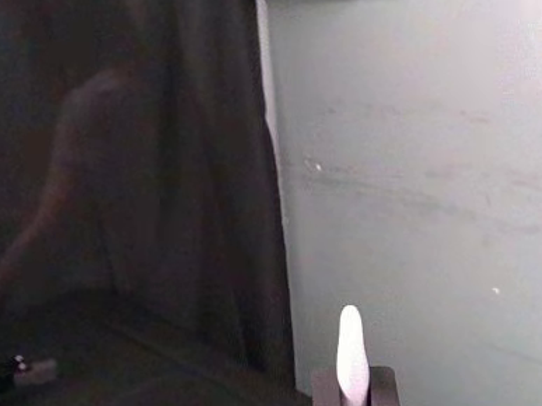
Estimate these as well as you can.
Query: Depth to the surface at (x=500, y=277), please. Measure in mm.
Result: roughly 742 mm
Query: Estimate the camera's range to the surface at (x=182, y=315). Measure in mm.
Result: roughly 1032 mm
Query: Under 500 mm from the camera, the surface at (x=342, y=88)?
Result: no
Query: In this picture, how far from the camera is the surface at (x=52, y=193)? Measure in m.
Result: roughly 0.904 m
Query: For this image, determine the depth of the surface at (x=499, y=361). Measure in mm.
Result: roughly 777 mm
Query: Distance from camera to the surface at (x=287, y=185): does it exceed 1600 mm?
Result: no
